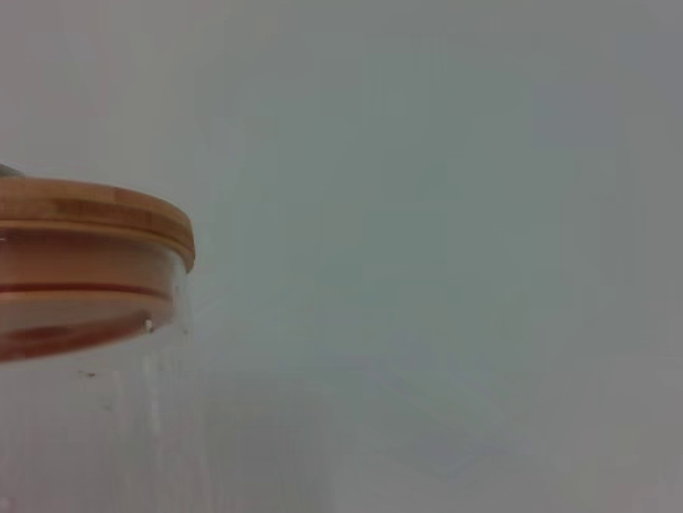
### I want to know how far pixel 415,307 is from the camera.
Roughly 41.0cm from the viewpoint.

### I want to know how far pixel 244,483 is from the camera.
Roughly 40.4cm from the viewpoint.

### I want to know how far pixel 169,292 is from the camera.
Roughly 29.4cm from the viewpoint.

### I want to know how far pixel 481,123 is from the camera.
Roughly 42.4cm from the viewpoint.

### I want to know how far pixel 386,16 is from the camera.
Roughly 44.1cm from the viewpoint.

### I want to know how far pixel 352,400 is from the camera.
Roughly 40.6cm from the viewpoint.

